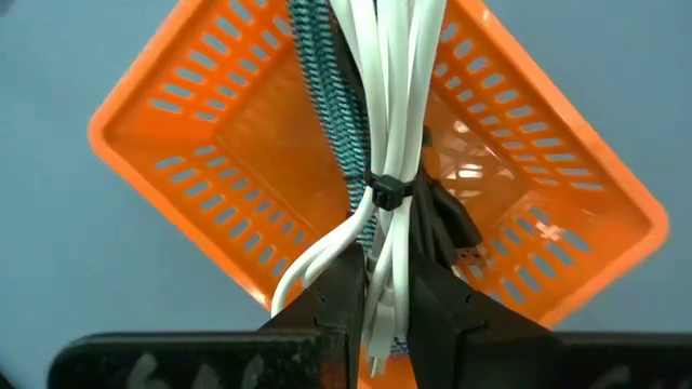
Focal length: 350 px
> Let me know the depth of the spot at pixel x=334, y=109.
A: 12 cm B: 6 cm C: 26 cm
A
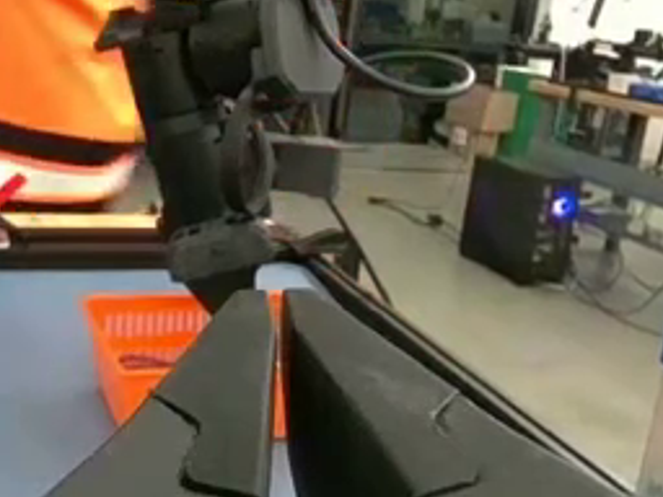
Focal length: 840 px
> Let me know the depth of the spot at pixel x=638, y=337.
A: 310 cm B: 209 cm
A
